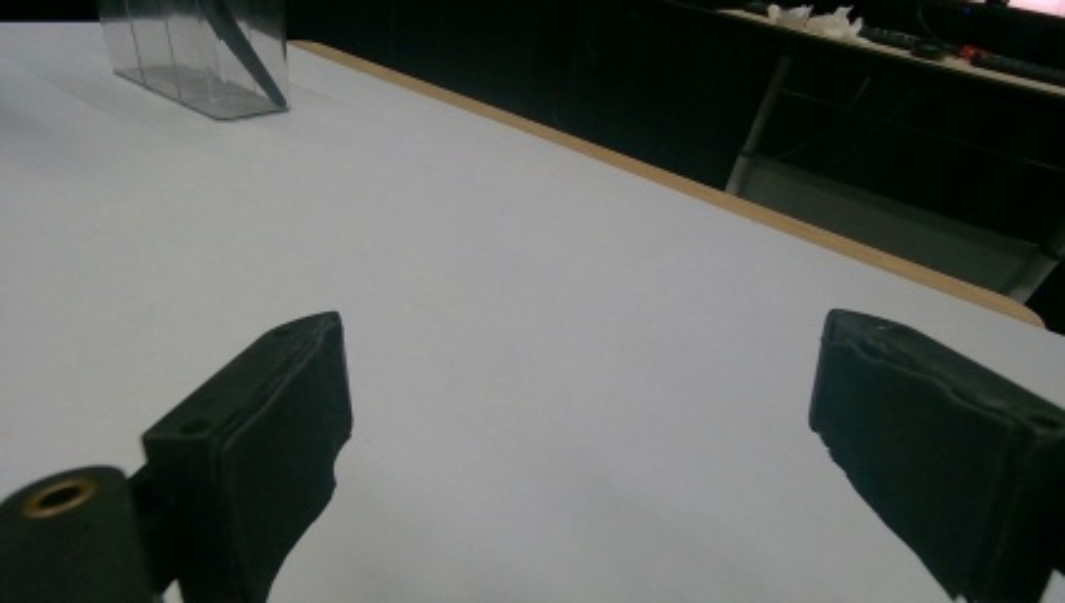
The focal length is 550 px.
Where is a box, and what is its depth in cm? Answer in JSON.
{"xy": [202, 51], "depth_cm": 34.6}
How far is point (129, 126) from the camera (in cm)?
33.3
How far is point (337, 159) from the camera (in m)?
0.352
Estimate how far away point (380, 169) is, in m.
0.350
